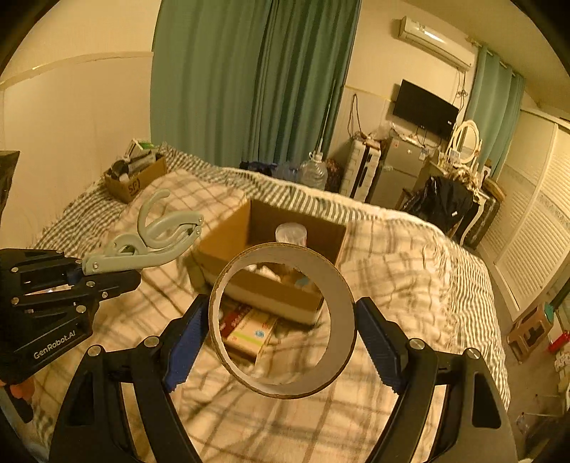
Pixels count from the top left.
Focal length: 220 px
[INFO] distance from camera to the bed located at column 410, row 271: 0.407 m
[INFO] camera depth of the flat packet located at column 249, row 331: 0.310 m
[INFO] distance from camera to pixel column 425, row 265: 0.420 m
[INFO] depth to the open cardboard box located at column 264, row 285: 0.321 m
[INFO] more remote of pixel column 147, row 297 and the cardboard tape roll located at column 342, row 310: Pixel column 147, row 297
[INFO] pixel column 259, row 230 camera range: 0.506 m
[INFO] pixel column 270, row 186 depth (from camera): 0.693 m
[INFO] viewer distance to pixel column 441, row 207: 1.202 m
